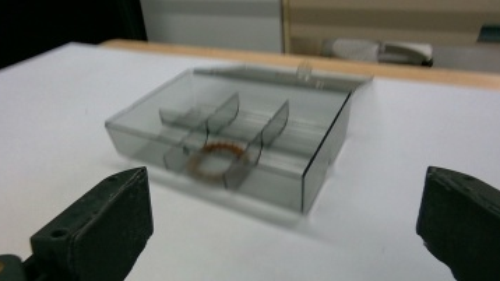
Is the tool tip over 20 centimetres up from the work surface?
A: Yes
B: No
B: No

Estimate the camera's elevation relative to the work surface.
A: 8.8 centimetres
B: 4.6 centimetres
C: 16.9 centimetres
C: 16.9 centimetres

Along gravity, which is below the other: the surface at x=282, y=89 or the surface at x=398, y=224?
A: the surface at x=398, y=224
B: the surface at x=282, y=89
A: the surface at x=398, y=224

